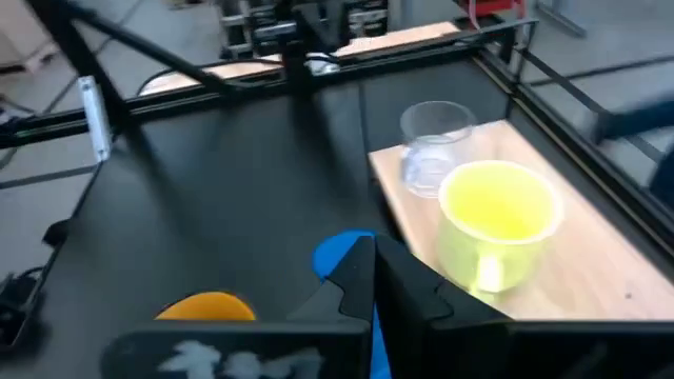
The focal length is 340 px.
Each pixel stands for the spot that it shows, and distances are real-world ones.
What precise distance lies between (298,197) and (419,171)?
0.19 meters

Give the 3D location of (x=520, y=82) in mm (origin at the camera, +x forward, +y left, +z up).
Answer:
(579, -311, 185)

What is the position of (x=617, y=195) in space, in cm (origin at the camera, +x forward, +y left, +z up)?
(41.1, -33.9, -0.6)

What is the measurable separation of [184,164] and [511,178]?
1.628 feet

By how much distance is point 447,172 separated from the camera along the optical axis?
13.94 inches

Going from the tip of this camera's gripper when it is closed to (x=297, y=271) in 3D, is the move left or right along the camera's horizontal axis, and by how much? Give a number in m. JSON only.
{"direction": "left", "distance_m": 0.060}

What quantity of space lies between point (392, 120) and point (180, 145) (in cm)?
37.8

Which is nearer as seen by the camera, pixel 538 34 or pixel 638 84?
pixel 638 84

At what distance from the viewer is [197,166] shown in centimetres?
56.1

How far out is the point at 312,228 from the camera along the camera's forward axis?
0.44m

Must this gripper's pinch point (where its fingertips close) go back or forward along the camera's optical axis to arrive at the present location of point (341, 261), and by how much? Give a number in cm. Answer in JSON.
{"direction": "back", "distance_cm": 2.5}

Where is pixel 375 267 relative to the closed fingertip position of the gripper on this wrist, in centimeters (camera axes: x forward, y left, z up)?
(-2.7, 0.2, 0.0)

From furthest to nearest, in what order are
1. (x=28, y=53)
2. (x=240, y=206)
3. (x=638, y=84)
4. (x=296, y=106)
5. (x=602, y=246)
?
(x=28, y=53), (x=638, y=84), (x=296, y=106), (x=240, y=206), (x=602, y=246)

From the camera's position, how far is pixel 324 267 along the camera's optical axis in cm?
39.3

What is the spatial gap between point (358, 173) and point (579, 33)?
2708mm

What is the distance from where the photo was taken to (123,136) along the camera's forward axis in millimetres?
656

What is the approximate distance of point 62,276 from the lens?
1.440 ft

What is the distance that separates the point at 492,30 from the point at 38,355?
860 millimetres

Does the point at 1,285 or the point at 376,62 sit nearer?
the point at 1,285

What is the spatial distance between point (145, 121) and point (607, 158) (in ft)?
2.57

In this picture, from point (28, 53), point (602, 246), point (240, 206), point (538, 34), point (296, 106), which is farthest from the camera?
point (28, 53)

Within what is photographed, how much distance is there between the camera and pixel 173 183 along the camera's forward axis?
0.54 metres

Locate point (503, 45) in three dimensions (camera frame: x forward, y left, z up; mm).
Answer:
(688, -335, 295)

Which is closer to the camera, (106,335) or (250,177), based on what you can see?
(106,335)

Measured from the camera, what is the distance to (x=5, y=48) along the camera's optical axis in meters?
2.76

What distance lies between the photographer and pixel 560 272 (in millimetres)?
314

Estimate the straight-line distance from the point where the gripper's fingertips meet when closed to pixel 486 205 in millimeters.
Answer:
223
